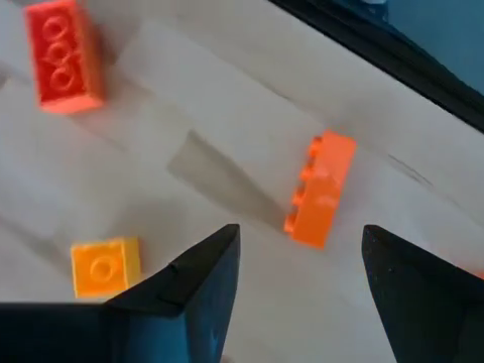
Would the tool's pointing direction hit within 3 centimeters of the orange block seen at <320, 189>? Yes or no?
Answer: Yes.
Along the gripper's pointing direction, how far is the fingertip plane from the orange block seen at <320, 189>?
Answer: About 7.8 centimeters.
